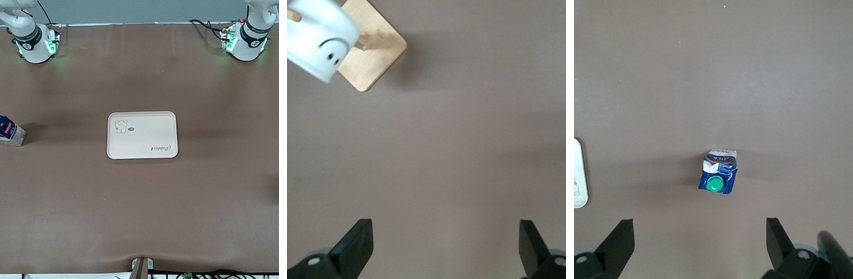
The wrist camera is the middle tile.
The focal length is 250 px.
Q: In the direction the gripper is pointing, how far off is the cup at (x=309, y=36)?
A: 14.3 cm ahead.
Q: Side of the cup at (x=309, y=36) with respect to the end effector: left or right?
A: I'm going with left.
